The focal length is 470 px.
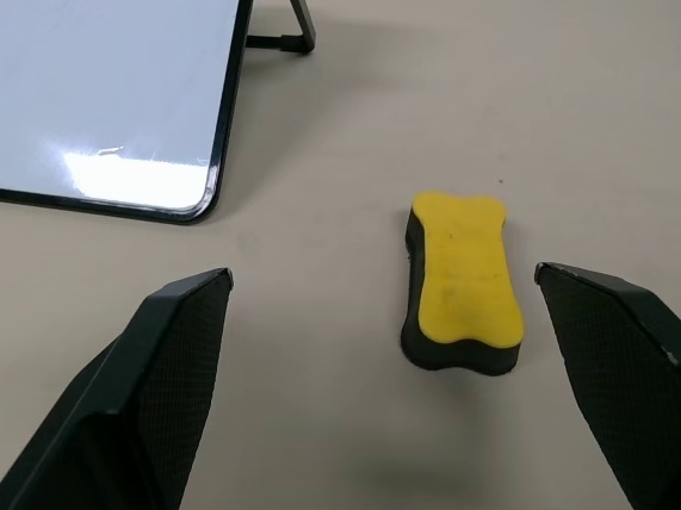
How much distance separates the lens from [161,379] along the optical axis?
6.6 cm

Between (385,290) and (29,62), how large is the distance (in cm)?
17.8

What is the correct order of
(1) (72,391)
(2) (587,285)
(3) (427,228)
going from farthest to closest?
(3) (427,228) > (2) (587,285) > (1) (72,391)

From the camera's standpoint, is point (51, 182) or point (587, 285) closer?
point (587, 285)

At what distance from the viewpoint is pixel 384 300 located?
179 mm

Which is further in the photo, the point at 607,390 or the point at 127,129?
the point at 127,129

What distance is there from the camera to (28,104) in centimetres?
19.2

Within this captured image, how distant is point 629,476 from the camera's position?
7.5cm

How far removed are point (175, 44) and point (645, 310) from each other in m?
0.20

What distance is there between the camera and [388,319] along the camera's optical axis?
0.17m

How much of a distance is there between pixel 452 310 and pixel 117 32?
0.18 meters

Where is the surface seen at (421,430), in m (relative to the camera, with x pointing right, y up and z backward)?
(0.025, -0.054, -0.145)

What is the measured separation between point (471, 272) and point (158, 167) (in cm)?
12.9

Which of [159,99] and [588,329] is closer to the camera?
[588,329]

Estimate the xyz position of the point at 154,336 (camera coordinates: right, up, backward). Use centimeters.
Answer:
(-2.7, -1.2, -6.8)

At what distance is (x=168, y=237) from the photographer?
7.47 inches

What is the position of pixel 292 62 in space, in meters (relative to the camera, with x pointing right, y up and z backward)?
(-0.025, 0.101, -0.242)

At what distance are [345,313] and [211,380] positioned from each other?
0.09 m

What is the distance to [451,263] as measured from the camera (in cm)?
16.1

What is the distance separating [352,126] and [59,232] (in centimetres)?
13.6

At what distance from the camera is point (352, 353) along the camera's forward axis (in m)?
0.16

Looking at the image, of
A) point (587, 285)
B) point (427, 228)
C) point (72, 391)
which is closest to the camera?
point (72, 391)

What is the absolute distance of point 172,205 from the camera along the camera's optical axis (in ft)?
0.61
